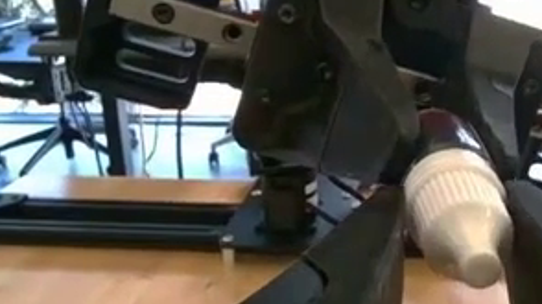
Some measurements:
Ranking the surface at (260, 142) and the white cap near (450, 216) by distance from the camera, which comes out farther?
The surface at (260, 142)

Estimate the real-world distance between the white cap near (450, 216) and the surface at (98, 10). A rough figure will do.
131 mm

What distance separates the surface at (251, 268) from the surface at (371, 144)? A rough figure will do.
509 mm

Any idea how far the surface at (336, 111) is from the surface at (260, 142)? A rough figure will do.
38 mm

